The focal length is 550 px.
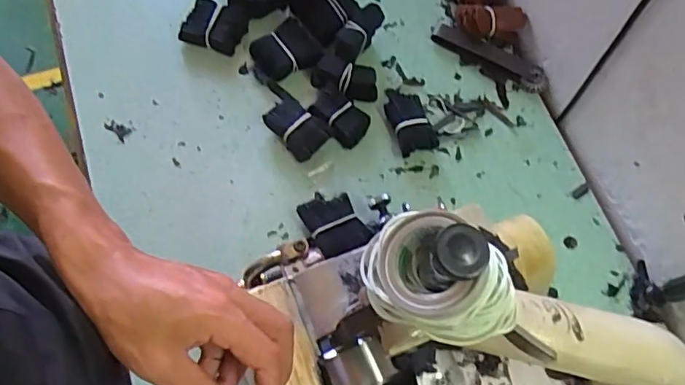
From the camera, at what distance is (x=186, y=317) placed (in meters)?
0.324

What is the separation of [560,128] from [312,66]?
30.9 cm

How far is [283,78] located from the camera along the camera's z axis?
0.653 metres

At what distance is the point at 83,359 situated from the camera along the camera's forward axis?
520 mm

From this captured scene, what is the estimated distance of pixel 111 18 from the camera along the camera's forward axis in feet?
2.215

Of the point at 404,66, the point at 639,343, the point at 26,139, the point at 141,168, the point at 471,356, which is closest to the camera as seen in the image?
the point at 639,343

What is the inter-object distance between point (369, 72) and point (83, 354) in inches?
16.13

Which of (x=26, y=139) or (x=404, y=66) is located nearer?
(x=26, y=139)

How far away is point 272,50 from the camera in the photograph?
65.0 cm

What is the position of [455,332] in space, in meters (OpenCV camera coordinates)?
(0.052, 0.065, 0.256)

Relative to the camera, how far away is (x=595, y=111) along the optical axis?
2.031 ft

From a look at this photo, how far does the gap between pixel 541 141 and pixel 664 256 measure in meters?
0.179

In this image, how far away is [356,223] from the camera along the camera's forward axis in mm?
572

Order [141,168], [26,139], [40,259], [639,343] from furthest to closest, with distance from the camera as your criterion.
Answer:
1. [141,168]
2. [40,259]
3. [26,139]
4. [639,343]

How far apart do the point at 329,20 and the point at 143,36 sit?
0.736 ft

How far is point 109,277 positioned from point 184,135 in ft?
1.044

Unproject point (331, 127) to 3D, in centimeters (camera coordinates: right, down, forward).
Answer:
(-1.2, -7.1, 60.9)

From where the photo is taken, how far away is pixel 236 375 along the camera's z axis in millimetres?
370

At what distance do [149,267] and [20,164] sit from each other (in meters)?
0.105

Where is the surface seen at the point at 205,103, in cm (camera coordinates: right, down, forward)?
(-15.8, -10.3, 63.9)

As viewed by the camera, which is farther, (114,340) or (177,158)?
(177,158)

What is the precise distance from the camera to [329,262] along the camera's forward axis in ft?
1.443
